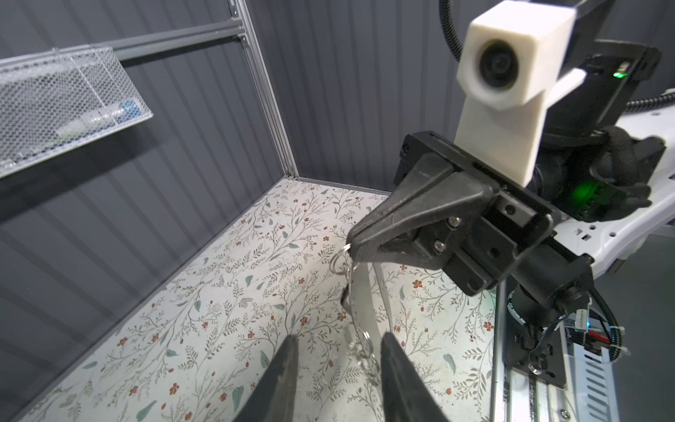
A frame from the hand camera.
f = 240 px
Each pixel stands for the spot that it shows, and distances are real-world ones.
Straight-line distance, point column 589, row 180 to point column 223, row 146: 30.6 in.
Straight-line distance, point column 566, row 117 to point column 598, row 160: 2.3 in.
Straight-line distance, point column 481, row 180 to point column 531, row 247: 1.8 in.
From where the picture was taken, point column 598, row 160 is about 7.2 in away.
The nearer to the camera, of point column 589, row 180 and point column 196, row 77, is point column 589, row 180.
